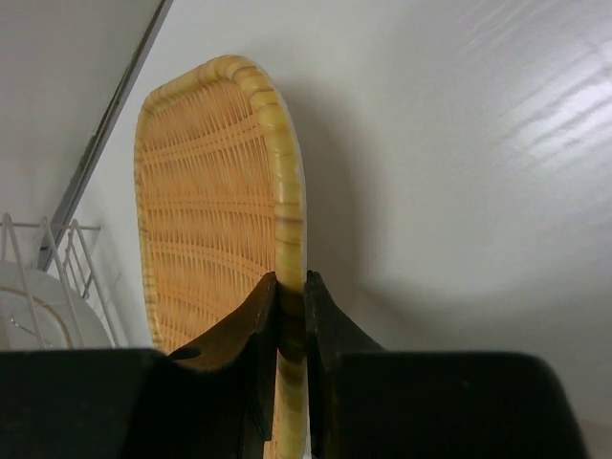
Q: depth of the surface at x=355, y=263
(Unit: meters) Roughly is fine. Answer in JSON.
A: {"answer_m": 0.17}
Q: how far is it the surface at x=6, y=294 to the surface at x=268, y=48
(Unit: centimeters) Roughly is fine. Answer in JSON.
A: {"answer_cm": 33}
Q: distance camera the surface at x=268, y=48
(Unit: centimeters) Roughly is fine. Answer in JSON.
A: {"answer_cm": 19}
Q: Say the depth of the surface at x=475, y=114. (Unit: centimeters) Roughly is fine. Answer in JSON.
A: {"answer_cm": 13}
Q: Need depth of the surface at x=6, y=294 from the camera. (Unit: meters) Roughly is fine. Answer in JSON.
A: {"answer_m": 0.34}
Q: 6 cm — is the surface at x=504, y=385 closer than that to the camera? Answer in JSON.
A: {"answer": true}
